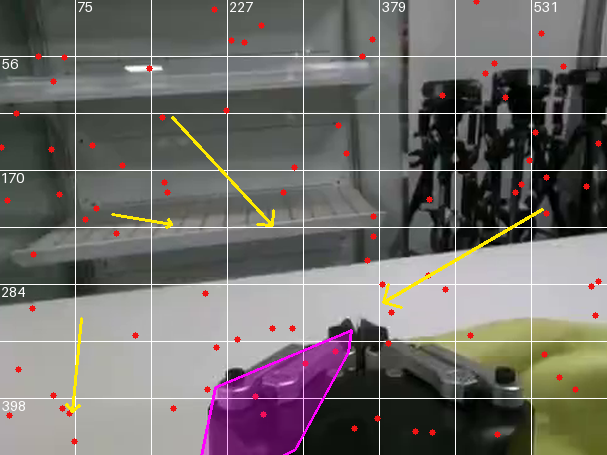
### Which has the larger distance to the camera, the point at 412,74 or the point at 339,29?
The point at 412,74.

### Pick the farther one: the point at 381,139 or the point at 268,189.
The point at 268,189.

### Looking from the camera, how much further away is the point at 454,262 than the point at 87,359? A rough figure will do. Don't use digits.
Fifteen centimetres.

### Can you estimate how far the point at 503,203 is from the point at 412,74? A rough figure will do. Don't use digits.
Sixty-four centimetres.

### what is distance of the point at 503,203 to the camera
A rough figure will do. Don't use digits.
One hundred twenty-seven centimetres.

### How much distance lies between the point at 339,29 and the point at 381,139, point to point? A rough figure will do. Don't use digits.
Forty-nine centimetres.

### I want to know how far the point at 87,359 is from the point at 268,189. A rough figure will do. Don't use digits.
One hundred one centimetres.

